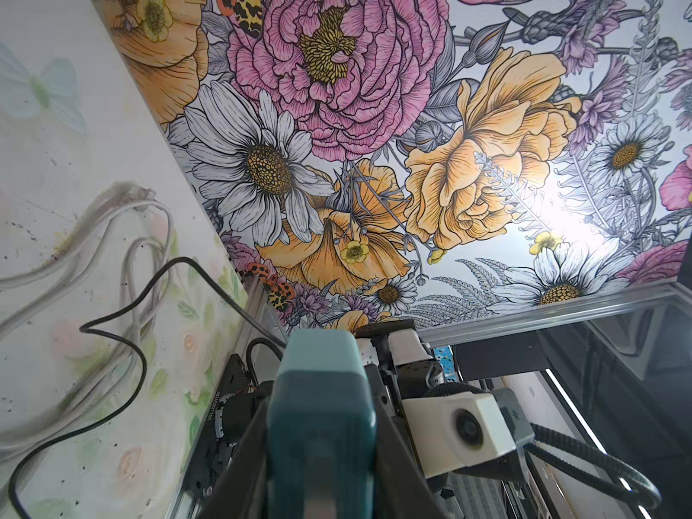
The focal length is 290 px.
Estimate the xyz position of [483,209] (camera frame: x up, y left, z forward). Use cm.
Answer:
(9.7, -28.1, 62.9)

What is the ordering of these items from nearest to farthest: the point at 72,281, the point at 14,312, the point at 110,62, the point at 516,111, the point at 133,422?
the point at 14,312, the point at 72,281, the point at 133,422, the point at 110,62, the point at 516,111

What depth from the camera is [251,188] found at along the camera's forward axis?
1.942 feet

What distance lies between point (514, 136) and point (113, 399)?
705 mm

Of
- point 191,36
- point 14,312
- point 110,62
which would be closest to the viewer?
point 14,312

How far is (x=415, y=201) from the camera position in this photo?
0.616m

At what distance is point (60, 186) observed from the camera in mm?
277

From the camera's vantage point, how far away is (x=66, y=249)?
0.891 ft

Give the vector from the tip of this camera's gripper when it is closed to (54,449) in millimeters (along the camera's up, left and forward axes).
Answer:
(-104, 239, 136)

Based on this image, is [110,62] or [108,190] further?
[110,62]

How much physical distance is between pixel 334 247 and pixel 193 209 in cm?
30.5

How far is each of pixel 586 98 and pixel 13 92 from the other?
0.790m

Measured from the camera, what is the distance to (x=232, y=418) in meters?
0.427

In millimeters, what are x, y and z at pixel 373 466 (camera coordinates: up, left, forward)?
(-49, -6, 76)

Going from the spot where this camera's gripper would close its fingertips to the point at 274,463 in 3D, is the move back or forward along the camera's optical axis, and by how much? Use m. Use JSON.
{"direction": "back", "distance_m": 0.026}

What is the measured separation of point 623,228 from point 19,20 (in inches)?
39.59

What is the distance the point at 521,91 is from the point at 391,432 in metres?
0.612

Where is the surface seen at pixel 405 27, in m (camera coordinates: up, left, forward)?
(0.348, -0.093, 0.465)

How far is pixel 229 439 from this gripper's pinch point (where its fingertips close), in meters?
0.424

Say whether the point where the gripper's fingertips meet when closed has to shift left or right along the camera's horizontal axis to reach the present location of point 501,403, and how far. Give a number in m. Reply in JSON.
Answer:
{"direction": "right", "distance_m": 0.106}

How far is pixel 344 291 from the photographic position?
0.735 m

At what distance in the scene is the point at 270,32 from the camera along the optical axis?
45.9 cm

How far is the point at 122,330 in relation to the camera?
1.037 feet

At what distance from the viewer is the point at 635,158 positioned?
582mm

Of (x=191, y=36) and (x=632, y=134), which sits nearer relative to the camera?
(x=191, y=36)

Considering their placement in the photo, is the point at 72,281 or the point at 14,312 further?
the point at 72,281

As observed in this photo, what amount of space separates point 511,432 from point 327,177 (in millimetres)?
490
